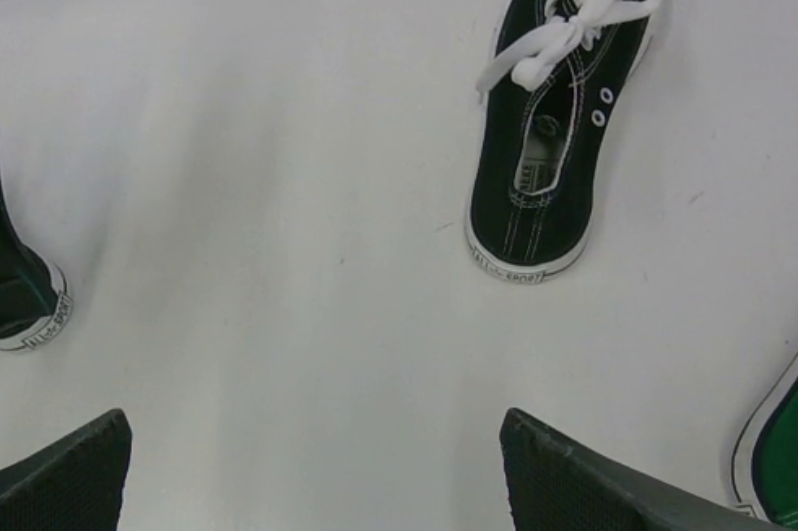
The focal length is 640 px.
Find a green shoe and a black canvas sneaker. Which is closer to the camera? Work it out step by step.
Green shoe: pixel (787, 461), depth ≈ 24.7 cm
Black canvas sneaker: pixel (574, 36), depth ≈ 29.2 cm
Depths: 24.7 < 29.2
Closer to the camera: green shoe
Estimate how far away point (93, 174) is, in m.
0.443
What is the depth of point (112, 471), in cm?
13.6
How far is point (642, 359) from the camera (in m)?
0.314
